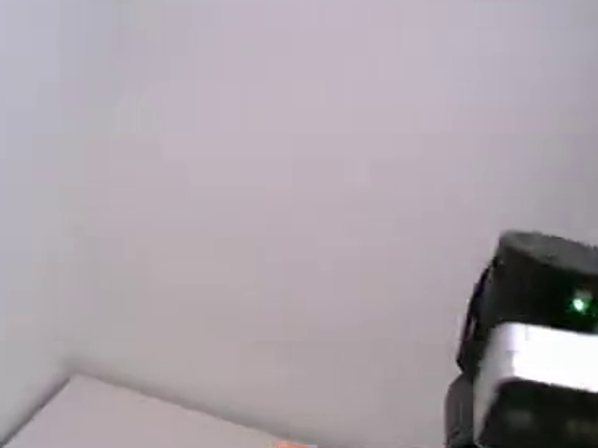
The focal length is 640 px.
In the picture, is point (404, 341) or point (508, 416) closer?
point (508, 416)

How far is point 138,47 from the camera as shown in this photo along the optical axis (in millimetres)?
925

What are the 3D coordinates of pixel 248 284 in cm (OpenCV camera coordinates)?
(-7.8, 9.6, 98.8)

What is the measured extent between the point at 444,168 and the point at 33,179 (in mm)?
548

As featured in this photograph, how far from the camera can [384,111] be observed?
900 mm

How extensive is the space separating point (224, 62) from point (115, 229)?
30.6cm

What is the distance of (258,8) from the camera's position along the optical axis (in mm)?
892

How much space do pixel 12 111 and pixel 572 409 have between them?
69.4 cm

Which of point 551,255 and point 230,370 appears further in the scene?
point 230,370

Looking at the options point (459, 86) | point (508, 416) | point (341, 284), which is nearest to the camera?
point (508, 416)

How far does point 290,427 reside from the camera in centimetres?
103.6

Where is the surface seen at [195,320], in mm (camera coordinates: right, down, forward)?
(-168, 157, 1017)

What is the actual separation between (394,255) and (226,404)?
15.11 inches

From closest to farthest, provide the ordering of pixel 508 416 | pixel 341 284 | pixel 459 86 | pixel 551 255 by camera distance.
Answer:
pixel 508 416 < pixel 551 255 < pixel 459 86 < pixel 341 284

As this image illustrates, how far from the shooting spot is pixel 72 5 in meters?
0.806

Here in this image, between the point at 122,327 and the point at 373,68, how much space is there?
1.859 ft

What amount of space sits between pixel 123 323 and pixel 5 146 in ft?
1.314

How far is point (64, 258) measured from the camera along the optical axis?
93.9 cm

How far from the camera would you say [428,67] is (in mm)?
879

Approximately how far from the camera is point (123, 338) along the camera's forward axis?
3.420 feet

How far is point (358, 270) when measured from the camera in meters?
0.957

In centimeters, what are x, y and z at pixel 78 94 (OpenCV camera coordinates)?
(-29.5, -17.0, 87.2)

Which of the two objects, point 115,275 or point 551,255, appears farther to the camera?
point 115,275
